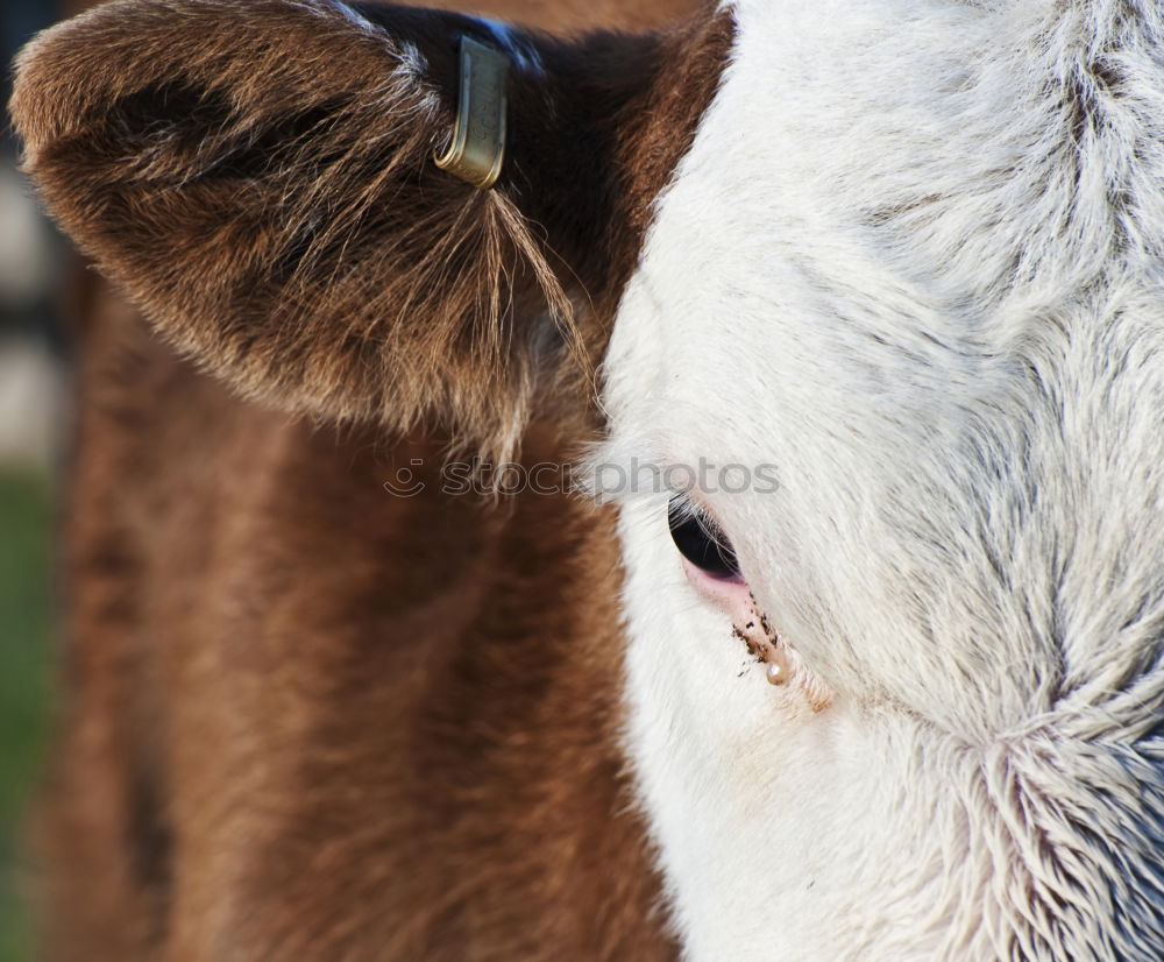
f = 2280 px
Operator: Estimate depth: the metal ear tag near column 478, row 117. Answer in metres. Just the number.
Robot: 0.472
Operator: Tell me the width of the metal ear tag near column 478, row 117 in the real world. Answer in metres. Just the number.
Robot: 0.010
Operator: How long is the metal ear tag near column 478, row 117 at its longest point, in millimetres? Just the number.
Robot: 29
